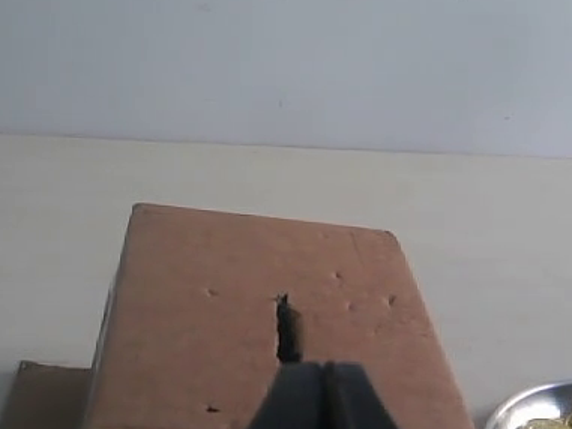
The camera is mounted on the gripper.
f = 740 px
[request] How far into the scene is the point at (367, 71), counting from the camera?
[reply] ~26.8 inches
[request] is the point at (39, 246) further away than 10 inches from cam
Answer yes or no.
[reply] yes
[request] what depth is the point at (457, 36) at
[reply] ~26.9 inches
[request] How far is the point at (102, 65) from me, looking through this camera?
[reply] ~24.6 inches
